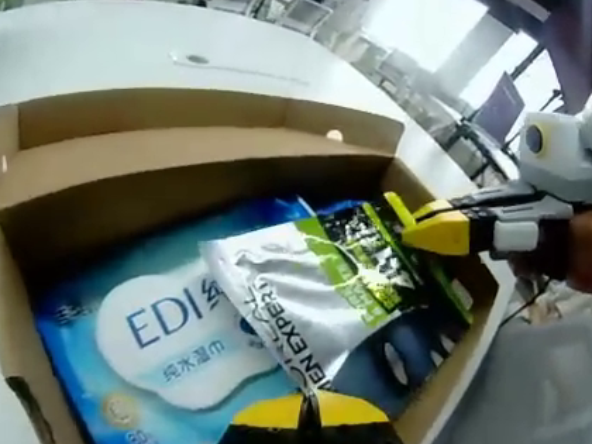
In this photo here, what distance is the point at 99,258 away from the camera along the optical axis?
0.126m

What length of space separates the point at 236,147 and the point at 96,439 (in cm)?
17.3

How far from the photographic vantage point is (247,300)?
0.432 feet

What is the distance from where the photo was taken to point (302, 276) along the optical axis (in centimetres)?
15.0

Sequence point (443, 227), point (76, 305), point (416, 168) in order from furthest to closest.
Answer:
point (416, 168), point (443, 227), point (76, 305)

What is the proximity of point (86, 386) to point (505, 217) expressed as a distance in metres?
0.255

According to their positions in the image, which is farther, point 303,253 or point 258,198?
point 258,198

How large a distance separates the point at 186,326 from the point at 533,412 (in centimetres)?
31.0

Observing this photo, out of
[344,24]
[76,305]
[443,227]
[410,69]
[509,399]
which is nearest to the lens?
[76,305]

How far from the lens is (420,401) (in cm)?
12.3

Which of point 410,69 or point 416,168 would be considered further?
point 410,69

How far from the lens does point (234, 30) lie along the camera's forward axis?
68.5 cm

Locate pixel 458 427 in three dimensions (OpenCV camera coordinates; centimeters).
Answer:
(15.8, 19.5, 20.5)

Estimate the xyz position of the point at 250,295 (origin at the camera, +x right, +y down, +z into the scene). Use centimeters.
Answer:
(-2.1, 3.3, 13.3)

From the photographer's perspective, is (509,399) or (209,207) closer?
(209,207)

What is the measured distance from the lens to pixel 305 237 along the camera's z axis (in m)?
0.170

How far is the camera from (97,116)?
20.0 centimetres

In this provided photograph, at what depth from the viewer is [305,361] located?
122 millimetres

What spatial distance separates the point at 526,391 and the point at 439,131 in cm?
240.6

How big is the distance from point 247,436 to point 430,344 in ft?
0.425

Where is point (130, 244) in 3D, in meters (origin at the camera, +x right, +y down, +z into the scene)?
(-0.086, 0.009, 0.137)

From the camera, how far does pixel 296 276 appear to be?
149mm

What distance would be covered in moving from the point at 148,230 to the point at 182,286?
34mm
